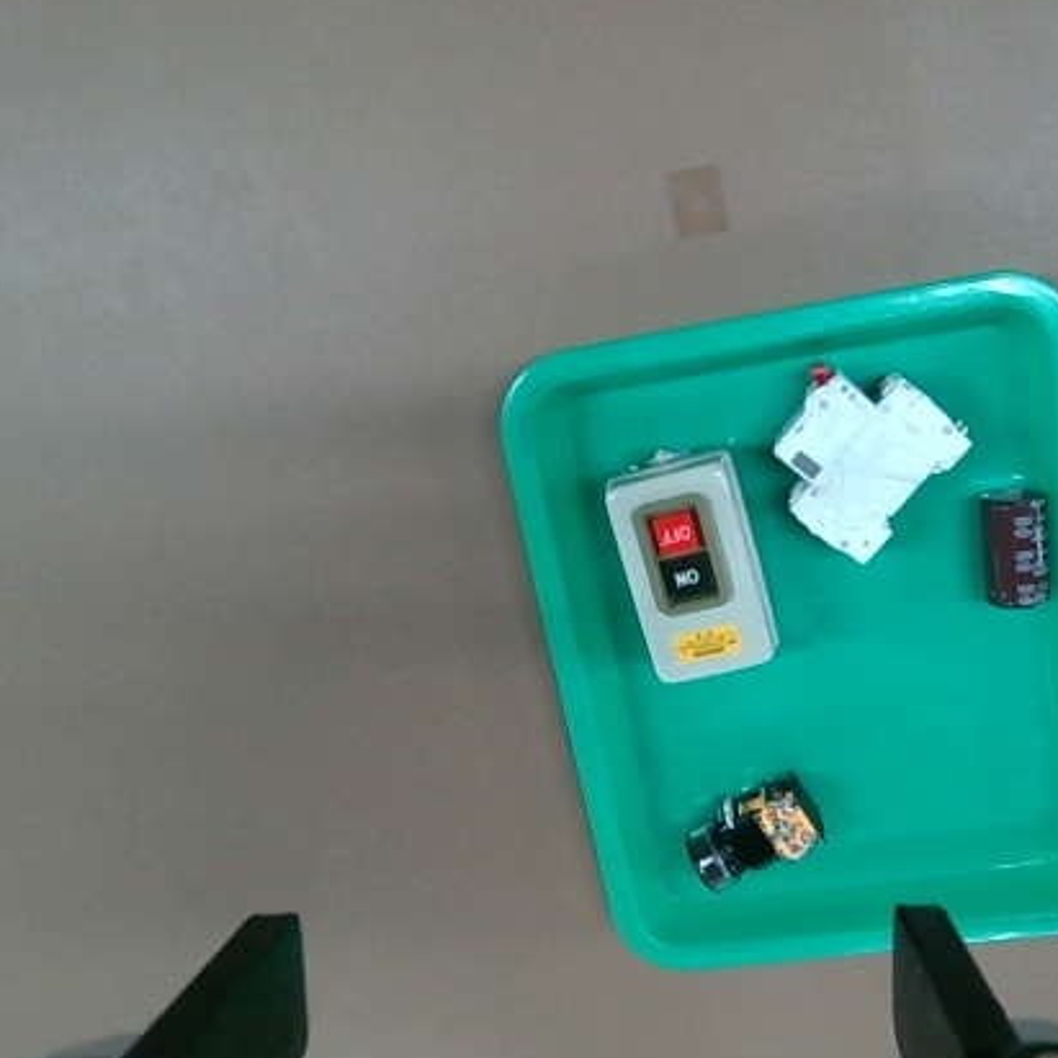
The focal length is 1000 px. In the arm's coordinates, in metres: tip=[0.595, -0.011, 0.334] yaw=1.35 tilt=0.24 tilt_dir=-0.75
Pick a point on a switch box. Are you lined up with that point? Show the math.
Switch box: at (678, 516)
Spot straight below the gripper: (722, 504)
Gap right in the picture ≈ -0.020 m
Gap up in the picture ≈ -0.004 m
Picture right, in the arm's axes = (cos(yaw), sin(yaw)) = (cos(1.35), sin(1.35)) = (0.219, 0.976)
Picture up, in the arm's axes = (-sin(yaw), cos(yaw)) = (-0.976, 0.219)
Move = gap right · picture right + gap up · picture up = -0.020 · (0.219, 0.976) + (-0.004) · (-0.976, 0.219) = (0.000, -0.020) m
New position = tip + move = (0.595, -0.011) + (0.000, -0.020) = (0.595, -0.031) m
Length of the move = √(0.000² + (-0.020)²) = 0.02000 m
Lined up (within 0.02 m)? 0.02000 ≥ 0.02, so no
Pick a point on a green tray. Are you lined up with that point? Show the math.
Green tray: at (948, 722)
Spot straight below the gripper: (722, 504)
Gap right in the picture ≈ 0.112 m
Gap up in the picture ≈ -0.123 m
Picture right, in the arm's axes = (cos(yaw), sin(yaw)) = (cos(1.35), sin(1.35)) = (0.219, 0.976)
Picture up, in the arm's axes = (-sin(yaw), cos(yaw)) = (-0.976, 0.219)
Move = gap right · picture right + gap up · picture up = 0.112 · (0.219, 0.976) + (-0.123) · (-0.976, 0.219) = (0.145, 0.082) m
New position = tip + move = (0.595, -0.011) + (0.145, 0.082) = (0.740, 0.071) m
Length of the move = √(0.145² + 0.082²) = 0.167 m
Lined up (within 0.02 m)? 0.167 ≥ 0.02, so no
